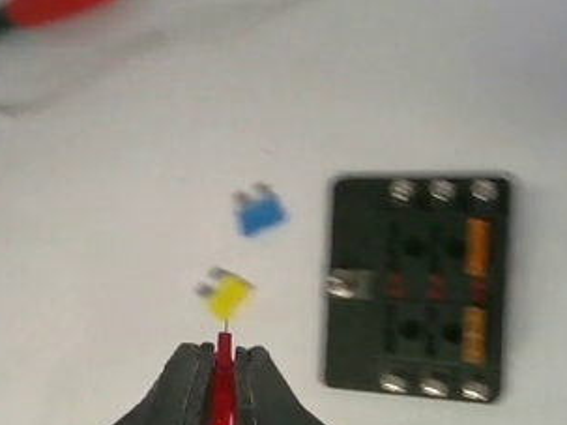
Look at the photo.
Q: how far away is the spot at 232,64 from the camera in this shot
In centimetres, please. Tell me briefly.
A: 32.5 cm from the camera.
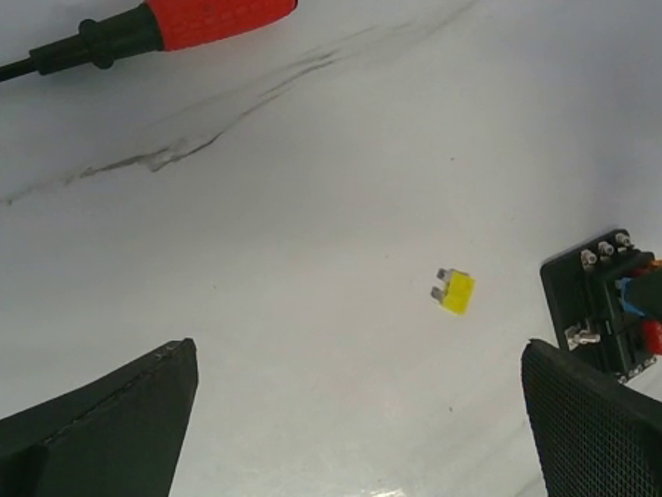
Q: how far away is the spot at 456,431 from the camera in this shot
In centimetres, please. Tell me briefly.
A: 27.5 cm from the camera.
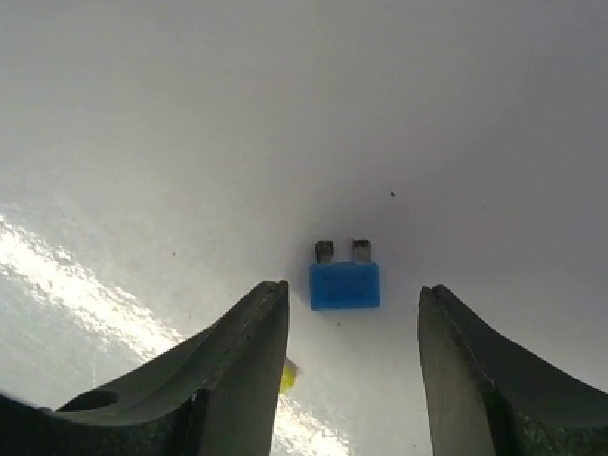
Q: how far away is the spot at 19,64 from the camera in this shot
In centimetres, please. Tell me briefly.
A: 15.1 cm from the camera.
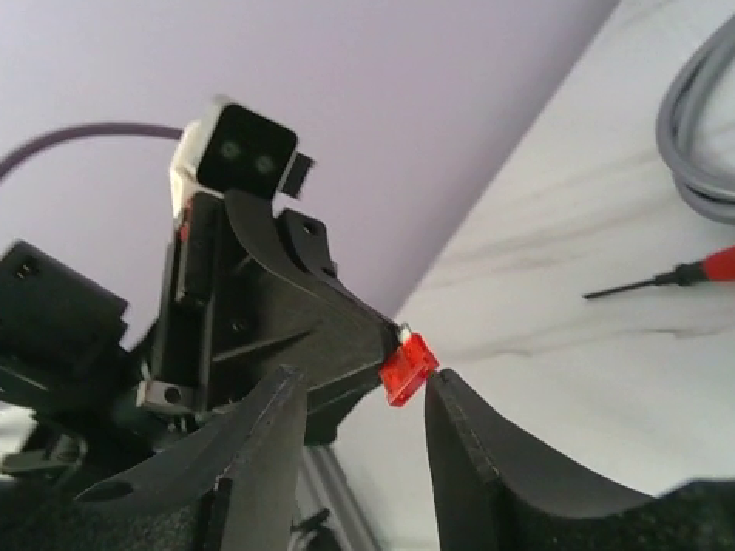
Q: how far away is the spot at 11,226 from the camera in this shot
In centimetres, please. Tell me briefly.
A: 66.3 cm from the camera.
